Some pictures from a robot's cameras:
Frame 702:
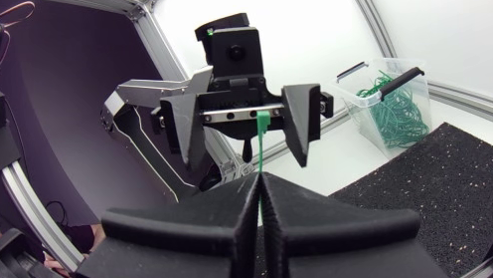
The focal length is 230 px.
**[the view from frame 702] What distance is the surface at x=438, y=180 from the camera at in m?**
0.290 metres

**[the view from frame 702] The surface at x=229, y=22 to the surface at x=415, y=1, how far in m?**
0.549 metres

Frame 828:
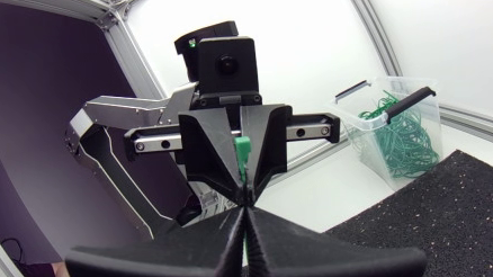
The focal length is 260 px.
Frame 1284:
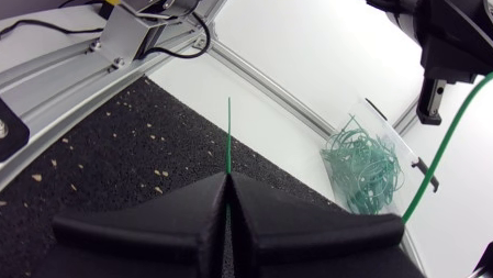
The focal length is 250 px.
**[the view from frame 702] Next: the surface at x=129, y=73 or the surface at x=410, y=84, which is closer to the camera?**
the surface at x=410, y=84

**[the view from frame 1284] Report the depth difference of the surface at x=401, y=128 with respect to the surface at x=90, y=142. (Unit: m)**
0.541 metres

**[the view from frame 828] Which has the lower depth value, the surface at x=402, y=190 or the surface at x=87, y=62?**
the surface at x=402, y=190

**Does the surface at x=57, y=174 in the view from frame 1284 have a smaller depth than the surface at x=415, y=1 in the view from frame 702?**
yes

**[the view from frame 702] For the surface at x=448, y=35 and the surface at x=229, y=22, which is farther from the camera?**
the surface at x=448, y=35

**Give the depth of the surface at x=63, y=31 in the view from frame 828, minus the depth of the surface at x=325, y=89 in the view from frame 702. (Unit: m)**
0.889 metres

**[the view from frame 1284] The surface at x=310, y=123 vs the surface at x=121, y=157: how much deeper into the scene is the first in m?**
0.538 metres

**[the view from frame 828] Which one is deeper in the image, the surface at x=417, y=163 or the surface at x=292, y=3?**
the surface at x=292, y=3

